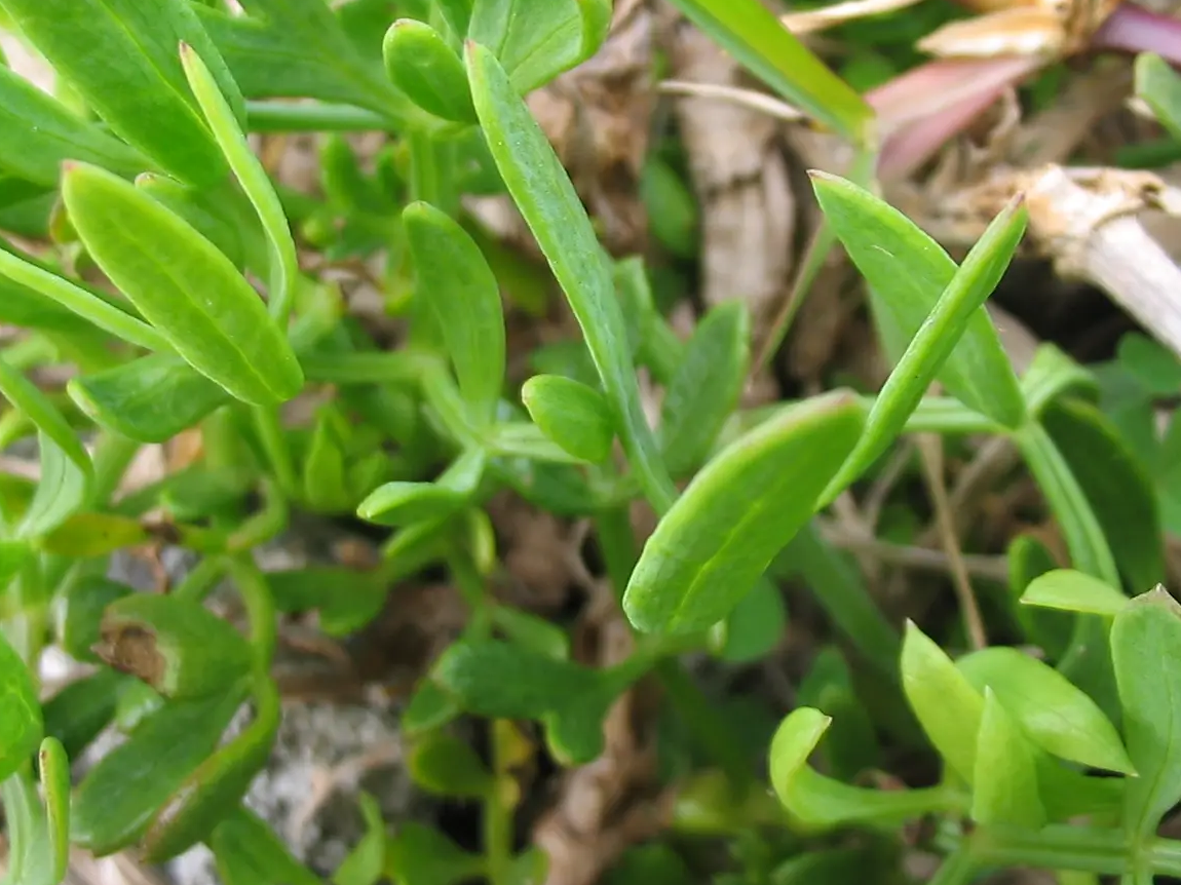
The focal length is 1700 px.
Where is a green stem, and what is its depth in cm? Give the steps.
Pixel: (1068, 504)
Edges: (1026, 425), (1114, 586)
Size in pixels = sqrt((1114 - 1026)^2 + (586 - 425)^2) = 183 px
Real size: about 1.7 cm
Depth = focal length * real size / size in pixels = 1700 * 1.7 / 183 = 15.8 cm
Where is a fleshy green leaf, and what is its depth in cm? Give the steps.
Pixel: (569, 255)
Edges: (480, 47), (671, 501)
Size in pixels = sqrt((671 - 480)^2 + (501 - 47)^2) = 493 px
Real size: about 3.5 cm
Depth = focal length * real size / size in pixels = 1700 * 3.5 / 493 = 12.1 cm
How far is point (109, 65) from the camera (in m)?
0.13
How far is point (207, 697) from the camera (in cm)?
15.3
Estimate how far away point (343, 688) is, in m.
0.19
